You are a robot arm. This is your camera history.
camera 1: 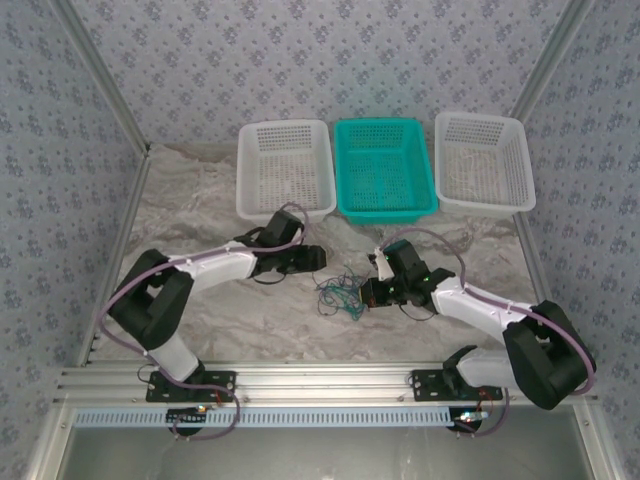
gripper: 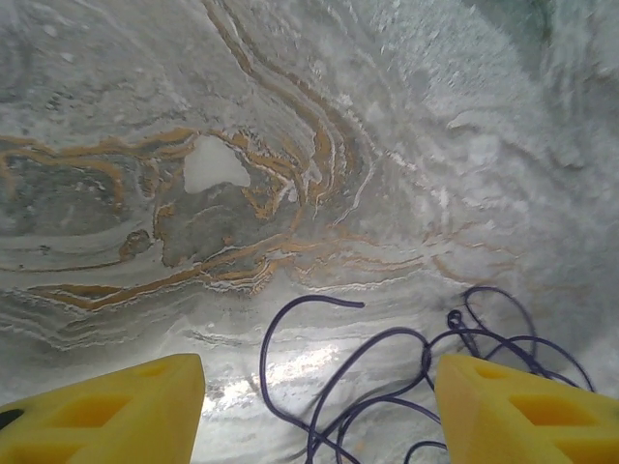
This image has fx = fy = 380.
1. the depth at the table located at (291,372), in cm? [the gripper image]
14.0cm
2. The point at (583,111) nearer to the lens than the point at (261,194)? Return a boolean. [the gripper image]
False
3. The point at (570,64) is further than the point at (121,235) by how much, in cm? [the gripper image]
10.7cm
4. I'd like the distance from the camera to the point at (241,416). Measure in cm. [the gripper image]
13.1cm
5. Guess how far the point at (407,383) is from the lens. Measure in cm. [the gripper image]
16.9cm
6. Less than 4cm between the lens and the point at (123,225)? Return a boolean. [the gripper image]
False
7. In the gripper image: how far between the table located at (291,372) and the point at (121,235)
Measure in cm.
7.6cm
